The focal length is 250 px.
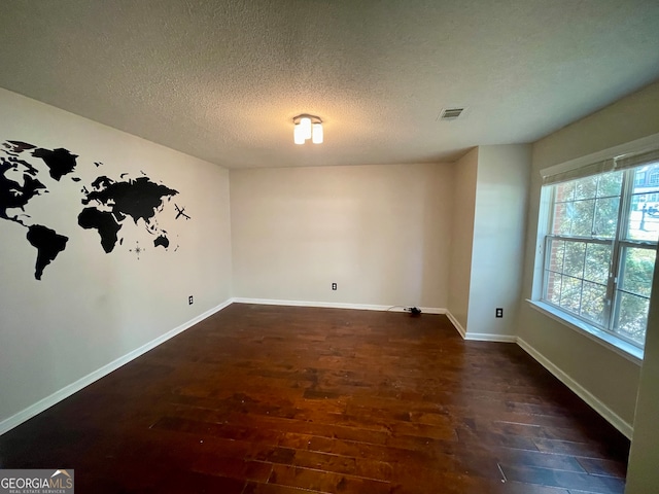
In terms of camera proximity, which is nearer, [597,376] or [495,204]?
[597,376]

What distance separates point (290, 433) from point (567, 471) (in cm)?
169

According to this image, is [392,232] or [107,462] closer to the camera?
[107,462]

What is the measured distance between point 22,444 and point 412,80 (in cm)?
343

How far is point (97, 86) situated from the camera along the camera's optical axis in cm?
167

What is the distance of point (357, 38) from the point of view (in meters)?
1.22

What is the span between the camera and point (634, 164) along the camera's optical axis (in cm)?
175

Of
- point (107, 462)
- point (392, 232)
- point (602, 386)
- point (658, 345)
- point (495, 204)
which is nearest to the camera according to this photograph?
point (658, 345)

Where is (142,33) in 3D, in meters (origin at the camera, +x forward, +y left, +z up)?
(1.19, 0.88, 1.01)

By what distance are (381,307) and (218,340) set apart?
2.49m

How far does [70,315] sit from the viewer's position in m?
2.13

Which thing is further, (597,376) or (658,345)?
(597,376)

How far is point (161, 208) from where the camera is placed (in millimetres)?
3016

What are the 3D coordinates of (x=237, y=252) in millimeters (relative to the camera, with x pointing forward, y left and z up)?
(4531, 1649, -101)

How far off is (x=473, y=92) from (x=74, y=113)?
3.11 metres

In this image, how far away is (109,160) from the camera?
95.0 inches

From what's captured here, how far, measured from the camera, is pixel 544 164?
267 cm

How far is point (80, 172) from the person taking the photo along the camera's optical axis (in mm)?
2182

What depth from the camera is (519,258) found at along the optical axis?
3016mm

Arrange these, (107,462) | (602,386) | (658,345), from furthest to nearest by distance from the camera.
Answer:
1. (602,386)
2. (107,462)
3. (658,345)

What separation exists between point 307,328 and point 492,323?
2.37 m

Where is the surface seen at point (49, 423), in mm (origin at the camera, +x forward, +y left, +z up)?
(1829, 2019, -1275)

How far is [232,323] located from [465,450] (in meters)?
3.05
